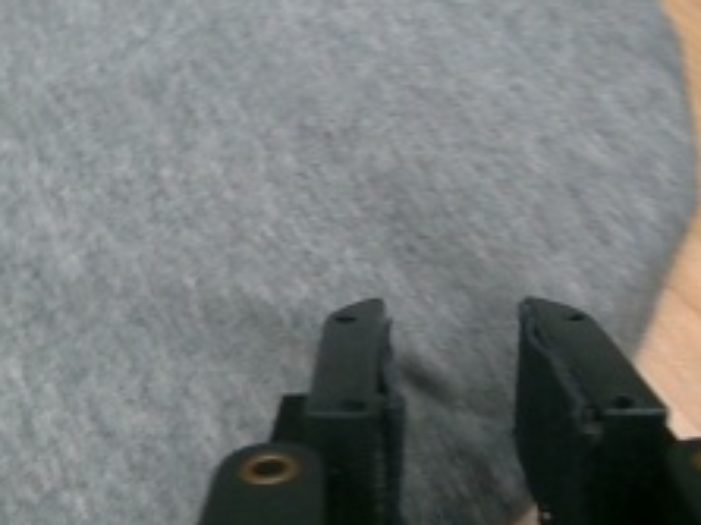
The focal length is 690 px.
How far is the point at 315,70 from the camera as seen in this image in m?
0.133

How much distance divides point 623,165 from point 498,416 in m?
0.068

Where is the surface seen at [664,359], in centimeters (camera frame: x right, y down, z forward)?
(5.7, 1.8, 11.8)

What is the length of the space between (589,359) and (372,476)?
2.8 cm

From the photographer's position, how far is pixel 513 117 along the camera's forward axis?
0.139 metres

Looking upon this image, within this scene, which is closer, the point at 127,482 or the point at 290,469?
the point at 290,469

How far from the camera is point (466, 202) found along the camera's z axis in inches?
4.43

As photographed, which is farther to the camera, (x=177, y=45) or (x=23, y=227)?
(x=177, y=45)

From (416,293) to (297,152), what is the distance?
0.114 ft

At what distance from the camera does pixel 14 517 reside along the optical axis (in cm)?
8.7

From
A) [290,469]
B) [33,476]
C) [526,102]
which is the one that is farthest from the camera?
[526,102]

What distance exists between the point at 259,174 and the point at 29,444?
5.4cm

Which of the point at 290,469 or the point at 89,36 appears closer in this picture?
the point at 290,469

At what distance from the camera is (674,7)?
161 millimetres

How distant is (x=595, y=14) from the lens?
15.6cm

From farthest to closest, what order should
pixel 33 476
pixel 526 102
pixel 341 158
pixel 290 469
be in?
pixel 526 102
pixel 341 158
pixel 33 476
pixel 290 469

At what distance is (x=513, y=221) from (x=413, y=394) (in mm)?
34

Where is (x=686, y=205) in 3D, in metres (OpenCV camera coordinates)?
(0.067, -0.011, 0.133)

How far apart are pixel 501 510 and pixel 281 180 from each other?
0.064 meters

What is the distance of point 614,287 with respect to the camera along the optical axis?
112 mm

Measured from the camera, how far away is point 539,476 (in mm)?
80

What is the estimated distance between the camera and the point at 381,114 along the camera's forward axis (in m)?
0.126

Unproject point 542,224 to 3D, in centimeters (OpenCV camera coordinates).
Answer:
(3.2, -0.6, 11.1)
